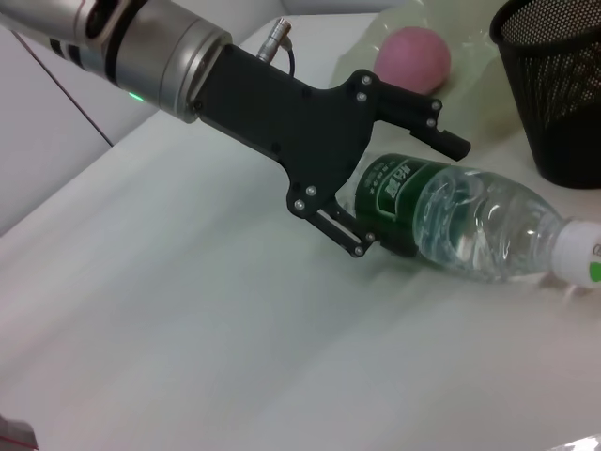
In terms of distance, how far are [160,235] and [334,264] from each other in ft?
0.778

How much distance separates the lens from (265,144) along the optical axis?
12.01 inches

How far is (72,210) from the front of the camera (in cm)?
74.4

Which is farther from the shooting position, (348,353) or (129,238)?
(129,238)

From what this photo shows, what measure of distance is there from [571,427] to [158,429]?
0.828 feet

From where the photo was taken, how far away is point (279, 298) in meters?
0.417

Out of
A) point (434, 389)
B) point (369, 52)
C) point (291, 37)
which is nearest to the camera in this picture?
point (434, 389)

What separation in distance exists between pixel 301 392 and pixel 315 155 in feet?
0.471

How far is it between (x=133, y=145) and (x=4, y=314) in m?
0.302

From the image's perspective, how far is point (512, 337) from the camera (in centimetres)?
30.1

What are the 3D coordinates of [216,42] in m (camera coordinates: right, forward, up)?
(-0.047, 0.300, 0.097)

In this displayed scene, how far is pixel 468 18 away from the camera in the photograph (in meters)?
0.517

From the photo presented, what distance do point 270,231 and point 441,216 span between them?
216 mm

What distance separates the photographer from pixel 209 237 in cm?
52.8

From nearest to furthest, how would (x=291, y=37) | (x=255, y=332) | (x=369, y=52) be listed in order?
(x=255, y=332), (x=369, y=52), (x=291, y=37)

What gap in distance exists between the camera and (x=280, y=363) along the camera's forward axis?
1.210 ft

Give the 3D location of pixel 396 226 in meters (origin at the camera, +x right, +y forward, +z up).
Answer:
(0.050, 0.317, 0.000)

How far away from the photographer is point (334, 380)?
0.338 m

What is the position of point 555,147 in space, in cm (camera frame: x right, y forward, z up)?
(14.9, 34.3, 4.7)

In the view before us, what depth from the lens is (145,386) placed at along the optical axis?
0.417m

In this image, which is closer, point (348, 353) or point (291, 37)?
point (348, 353)

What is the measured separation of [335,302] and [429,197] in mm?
117

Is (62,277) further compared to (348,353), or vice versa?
(62,277)
